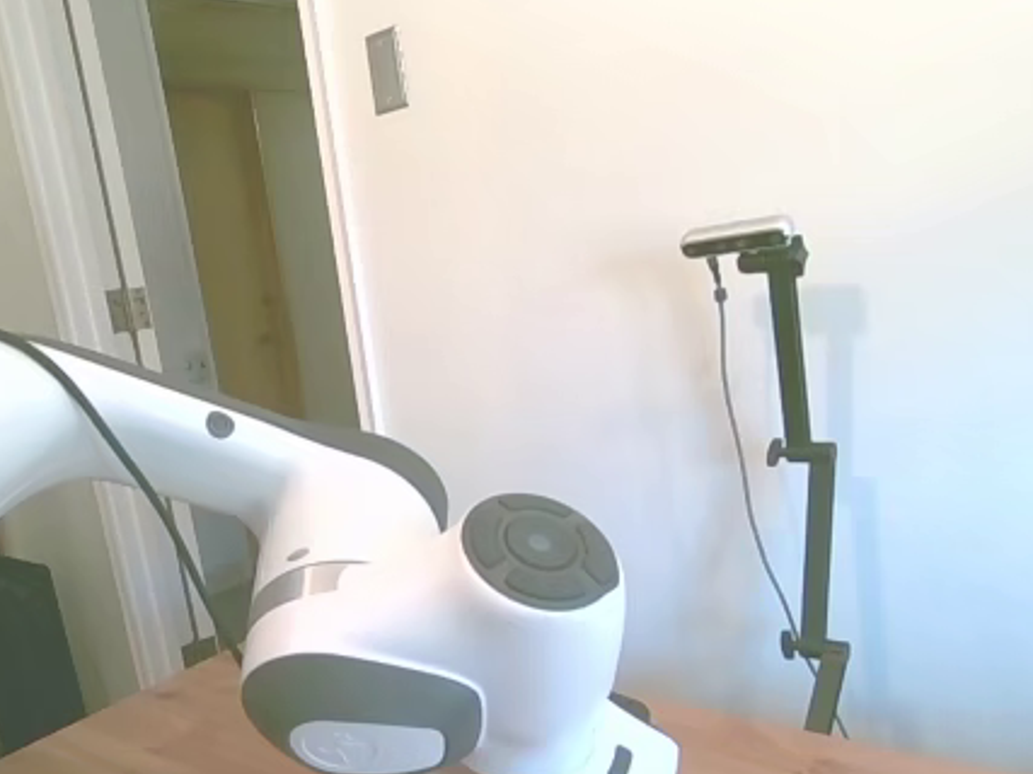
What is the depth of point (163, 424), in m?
0.447
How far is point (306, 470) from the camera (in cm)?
47.9
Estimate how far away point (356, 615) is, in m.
0.407
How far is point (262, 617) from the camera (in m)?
0.432
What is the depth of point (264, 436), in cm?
47.3
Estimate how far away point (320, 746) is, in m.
0.423
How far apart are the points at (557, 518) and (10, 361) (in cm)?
24.0
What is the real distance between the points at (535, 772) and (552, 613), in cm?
11.3
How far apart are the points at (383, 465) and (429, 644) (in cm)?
11.9
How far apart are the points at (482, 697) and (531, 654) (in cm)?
3.5
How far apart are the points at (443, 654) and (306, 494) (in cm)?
12.0
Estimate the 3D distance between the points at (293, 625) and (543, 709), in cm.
11.7
